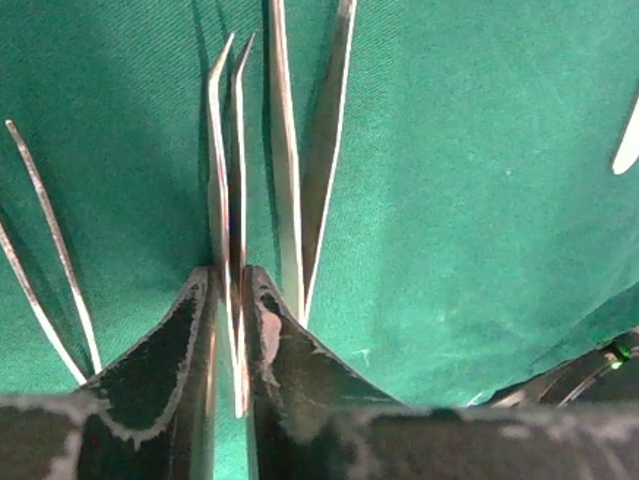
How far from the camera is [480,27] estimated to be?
14.2cm

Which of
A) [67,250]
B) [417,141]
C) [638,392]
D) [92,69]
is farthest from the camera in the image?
[638,392]

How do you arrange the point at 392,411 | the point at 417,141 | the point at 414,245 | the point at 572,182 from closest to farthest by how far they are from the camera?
the point at 392,411
the point at 417,141
the point at 414,245
the point at 572,182

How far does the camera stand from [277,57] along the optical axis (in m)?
0.12

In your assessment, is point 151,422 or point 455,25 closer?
point 151,422

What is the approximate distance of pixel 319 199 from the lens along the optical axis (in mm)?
146

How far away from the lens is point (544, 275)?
24.4 centimetres

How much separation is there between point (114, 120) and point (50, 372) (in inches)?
2.58

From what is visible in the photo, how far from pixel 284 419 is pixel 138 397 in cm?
2.0

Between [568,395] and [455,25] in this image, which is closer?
[455,25]

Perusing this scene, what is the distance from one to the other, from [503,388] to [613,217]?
0.09 m

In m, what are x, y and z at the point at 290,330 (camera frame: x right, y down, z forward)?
(-0.005, 0.015, 0.104)

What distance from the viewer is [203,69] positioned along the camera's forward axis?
4.34 inches

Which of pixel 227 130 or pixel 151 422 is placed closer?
pixel 151 422

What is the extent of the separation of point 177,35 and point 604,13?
0.373 ft

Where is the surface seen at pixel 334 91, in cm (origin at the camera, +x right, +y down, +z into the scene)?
(0.3, -3.0, 12.9)

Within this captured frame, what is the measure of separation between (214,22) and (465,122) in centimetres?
7.8

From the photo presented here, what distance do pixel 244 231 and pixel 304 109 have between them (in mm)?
30

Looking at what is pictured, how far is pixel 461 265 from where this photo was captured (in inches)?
8.18

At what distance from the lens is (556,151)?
19.3cm

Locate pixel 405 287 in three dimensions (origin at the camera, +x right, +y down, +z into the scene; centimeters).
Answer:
(2.5, 1.4, 19.8)

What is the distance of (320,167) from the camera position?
14.1 centimetres

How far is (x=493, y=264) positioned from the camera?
0.22 meters
